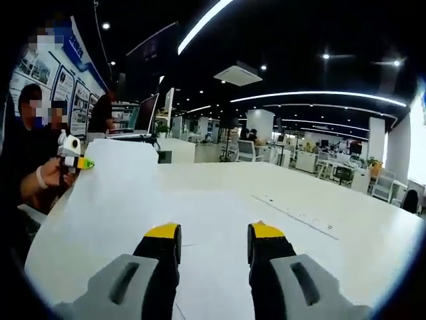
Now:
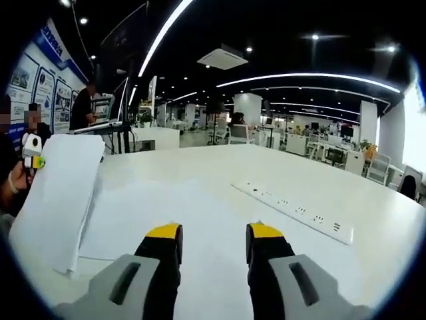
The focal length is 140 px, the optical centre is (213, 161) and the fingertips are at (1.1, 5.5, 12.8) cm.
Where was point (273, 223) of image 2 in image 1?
[274, 224]
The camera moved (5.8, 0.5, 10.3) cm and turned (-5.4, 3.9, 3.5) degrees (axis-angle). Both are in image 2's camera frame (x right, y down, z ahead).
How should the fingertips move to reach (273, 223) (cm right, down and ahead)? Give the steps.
In image 1: (274, 224)
Lens distortion: too large to triangulate
Depth ≈ 19.2 cm
Right of the camera ≈ 9.4 cm
Down from the camera ≈ 9.8 cm
From the fingertips = (right, down, depth) - fingertips = (9.4, 9.8, 19.2) - (1.1, 5.5, 12.8) = (8.3, 4.3, 6.4) cm
If I closed now, would that point be between the fingertips? no
